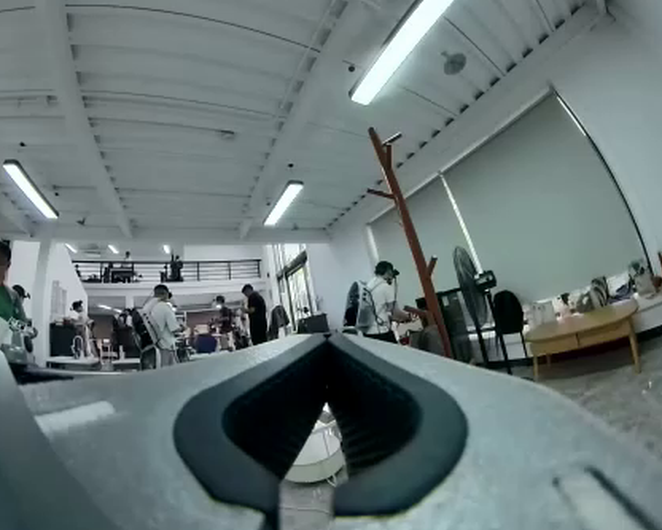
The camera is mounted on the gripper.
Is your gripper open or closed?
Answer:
My gripper is closed, with its fingertips meeting.
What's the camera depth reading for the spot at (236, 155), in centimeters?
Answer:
234 cm
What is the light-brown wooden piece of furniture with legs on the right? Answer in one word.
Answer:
Table
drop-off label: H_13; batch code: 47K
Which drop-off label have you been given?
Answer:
The drop-off label I have been given is H_13.
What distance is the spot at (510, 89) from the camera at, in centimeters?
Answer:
176 cm
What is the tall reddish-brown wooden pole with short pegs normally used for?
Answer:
It is normally used for hanging coats, hats or bags.
